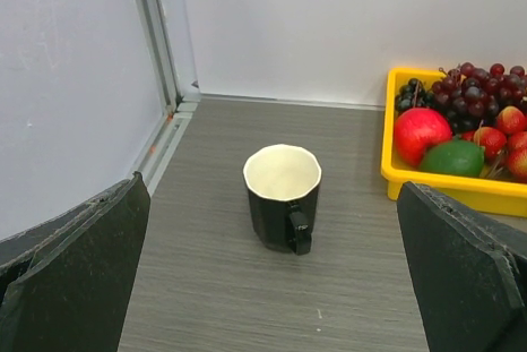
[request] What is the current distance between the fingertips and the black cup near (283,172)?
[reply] 36.1 centimetres
